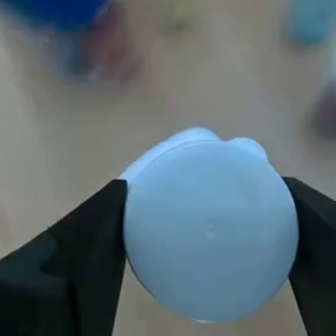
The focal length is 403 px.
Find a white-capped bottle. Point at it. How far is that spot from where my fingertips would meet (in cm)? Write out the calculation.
Where the fingertips would meet: pixel (201, 198), depth ≈ 10.9 cm
White-capped bottle: pixel (208, 228), depth ≈ 8.5 cm
Ahead = object depth - fingertip depth = 8.5 - 10.9 = -2.4 cm
Right of the fingertips ≈ -0.1 cm
Down from the fingertips ≈ 0.2 cm
Total distance = √(ahead² + right² + down²) = √((-2.4)² + (-0.1)² + 0.2²) = 2.4 cm
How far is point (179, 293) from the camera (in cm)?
8.5
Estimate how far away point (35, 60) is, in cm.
28.0
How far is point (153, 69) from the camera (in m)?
0.211
